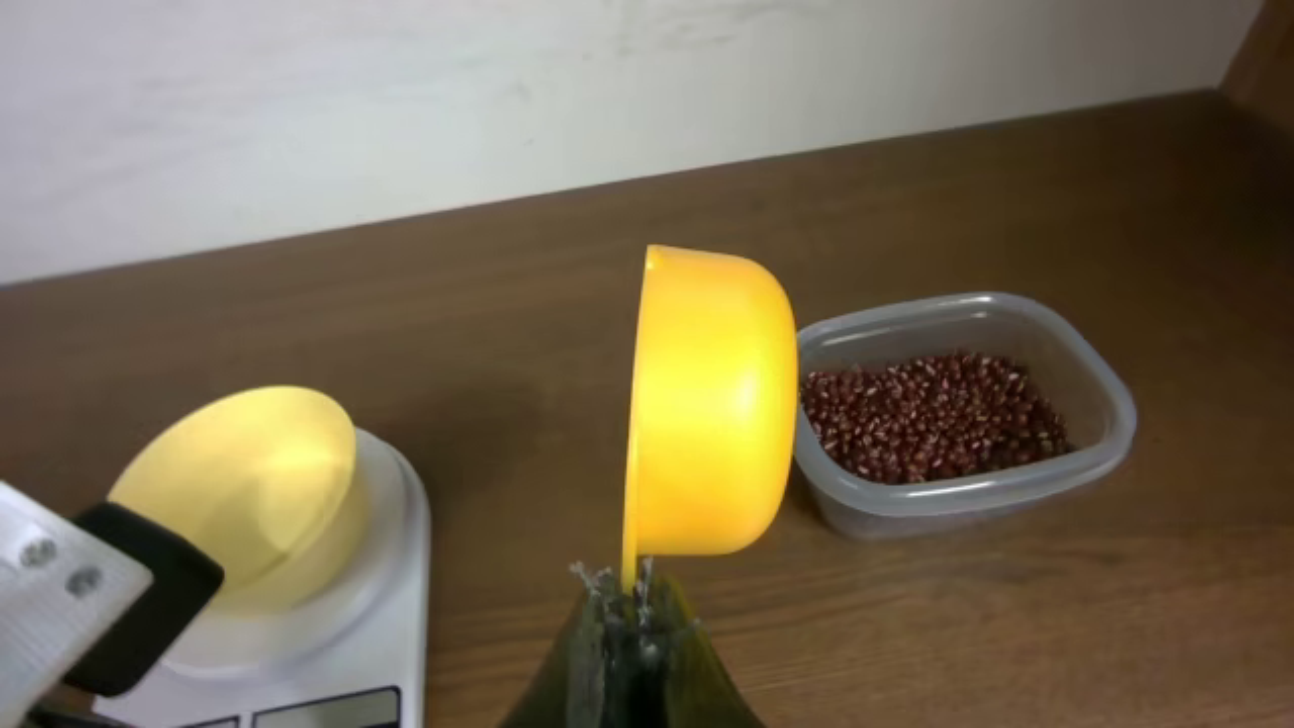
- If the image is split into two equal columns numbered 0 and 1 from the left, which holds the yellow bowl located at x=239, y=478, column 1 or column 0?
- column 0
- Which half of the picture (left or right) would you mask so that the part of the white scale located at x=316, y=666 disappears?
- left
